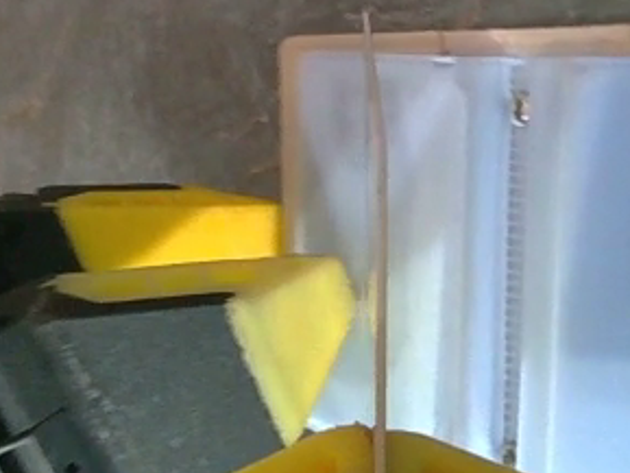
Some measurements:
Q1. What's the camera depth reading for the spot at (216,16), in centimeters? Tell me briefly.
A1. The camera is 27 centimeters from the spot at (216,16).

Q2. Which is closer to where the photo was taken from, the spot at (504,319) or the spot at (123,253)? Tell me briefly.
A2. It looks like the spot at (504,319) is nearer.

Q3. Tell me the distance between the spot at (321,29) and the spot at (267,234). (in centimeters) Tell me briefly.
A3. approx 6 centimeters

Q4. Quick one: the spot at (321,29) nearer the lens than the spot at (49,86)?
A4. yes

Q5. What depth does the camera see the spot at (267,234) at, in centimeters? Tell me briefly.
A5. It's roughly 24 centimeters from the lens.

